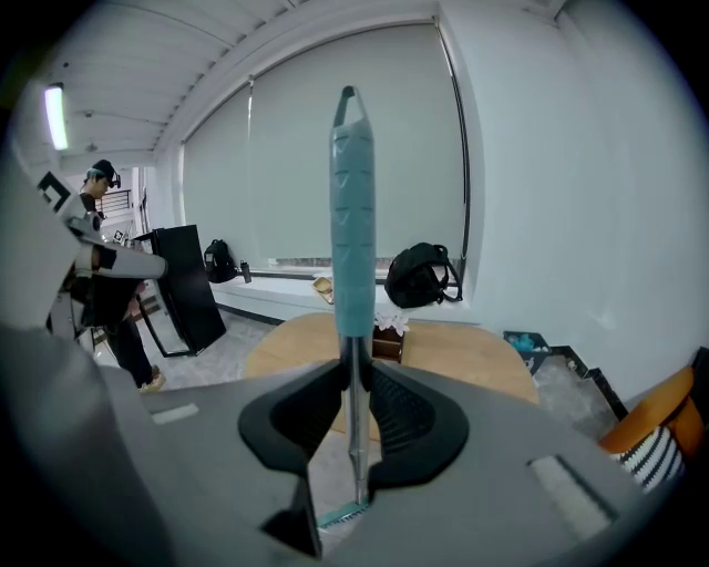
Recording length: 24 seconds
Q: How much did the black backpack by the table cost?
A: Can't tell from the photo.
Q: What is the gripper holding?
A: It is holding a tool with a teal handle and a metal shaft.
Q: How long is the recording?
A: The recording is 24 seconds long.
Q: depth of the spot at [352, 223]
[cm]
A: 7.4
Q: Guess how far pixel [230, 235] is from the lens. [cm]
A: 160.6
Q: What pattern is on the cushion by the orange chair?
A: It has black and white stripes.
